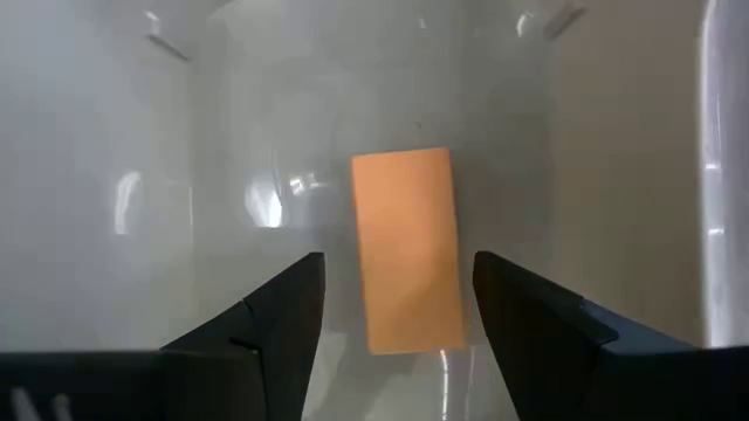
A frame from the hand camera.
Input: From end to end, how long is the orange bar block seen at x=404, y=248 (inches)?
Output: I make the orange bar block seen at x=404, y=248 about 2.3 in.
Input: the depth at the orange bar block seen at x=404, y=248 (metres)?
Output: That's 0.115 m.
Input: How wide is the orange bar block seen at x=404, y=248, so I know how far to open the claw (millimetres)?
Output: Roughly 29 mm.
